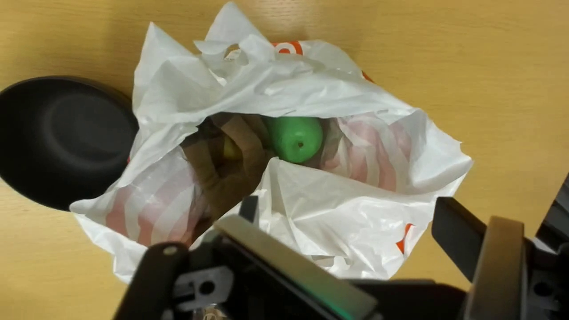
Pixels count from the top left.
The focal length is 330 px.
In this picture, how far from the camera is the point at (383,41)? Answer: 44.2 centimeters from the camera.
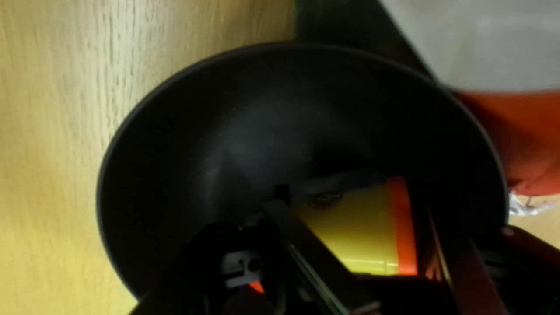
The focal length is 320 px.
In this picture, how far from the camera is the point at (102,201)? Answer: 13.3 centimeters from the camera.
